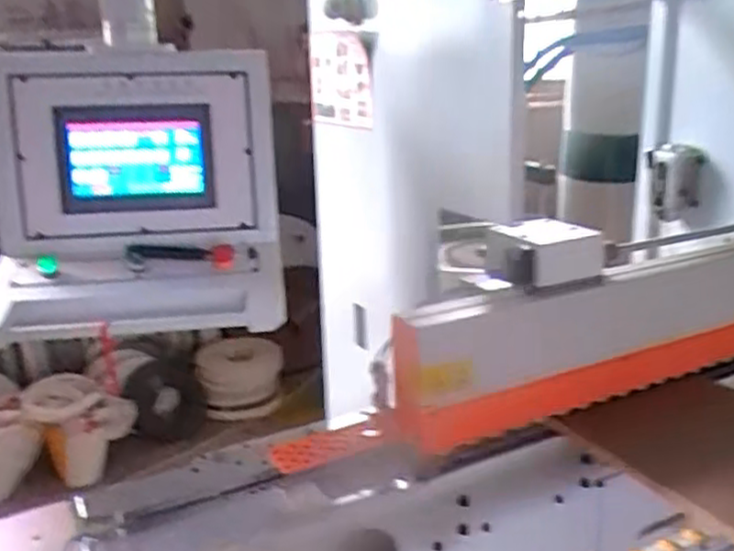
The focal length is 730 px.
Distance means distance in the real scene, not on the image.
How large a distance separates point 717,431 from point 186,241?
0.991m

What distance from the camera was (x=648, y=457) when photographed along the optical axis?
1.282 m

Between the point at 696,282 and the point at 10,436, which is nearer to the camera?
the point at 696,282

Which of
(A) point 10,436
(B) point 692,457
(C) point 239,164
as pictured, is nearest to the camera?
(B) point 692,457

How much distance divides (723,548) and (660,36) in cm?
122.6

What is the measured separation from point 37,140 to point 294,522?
2.531 ft

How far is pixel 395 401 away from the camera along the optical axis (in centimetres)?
118.6

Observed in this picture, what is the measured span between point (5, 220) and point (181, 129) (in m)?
0.347

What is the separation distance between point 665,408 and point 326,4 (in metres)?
0.997

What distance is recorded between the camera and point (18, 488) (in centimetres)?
262.3

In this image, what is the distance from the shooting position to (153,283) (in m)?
1.190

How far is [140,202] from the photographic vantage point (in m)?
1.344

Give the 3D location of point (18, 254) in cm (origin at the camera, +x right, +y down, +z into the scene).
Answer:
(-60.2, -3.6, 128.8)

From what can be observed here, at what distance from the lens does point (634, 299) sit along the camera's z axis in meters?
1.267

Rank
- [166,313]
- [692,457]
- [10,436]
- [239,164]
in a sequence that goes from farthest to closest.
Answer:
1. [10,436]
2. [239,164]
3. [692,457]
4. [166,313]

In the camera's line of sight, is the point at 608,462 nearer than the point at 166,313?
No

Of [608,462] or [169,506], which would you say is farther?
[608,462]

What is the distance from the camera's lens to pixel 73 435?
2.660 m

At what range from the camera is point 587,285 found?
123.3 centimetres

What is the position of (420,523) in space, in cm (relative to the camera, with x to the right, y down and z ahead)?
(8.6, 39.6, 116.2)

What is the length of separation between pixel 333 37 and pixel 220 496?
87.8 centimetres

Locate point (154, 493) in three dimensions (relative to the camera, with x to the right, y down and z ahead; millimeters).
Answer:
(-336, 346, 1171)

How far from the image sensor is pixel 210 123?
133.7 cm
